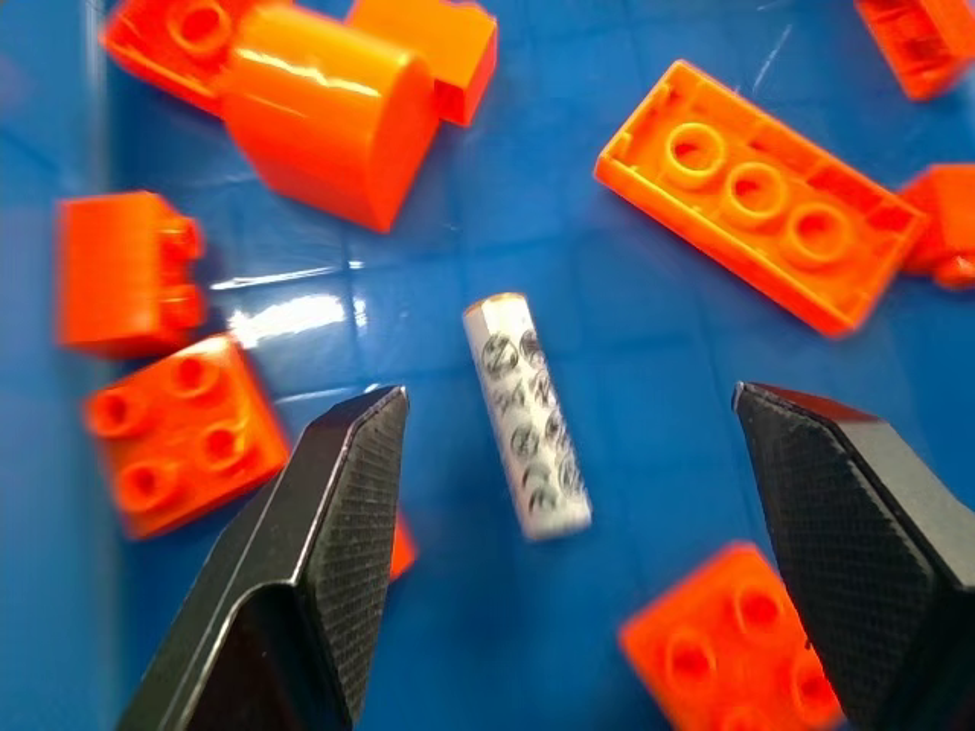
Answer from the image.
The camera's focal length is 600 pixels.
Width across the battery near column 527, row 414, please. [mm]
14 millimetres
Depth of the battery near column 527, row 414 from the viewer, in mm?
118 millimetres
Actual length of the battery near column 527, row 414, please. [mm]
49 millimetres
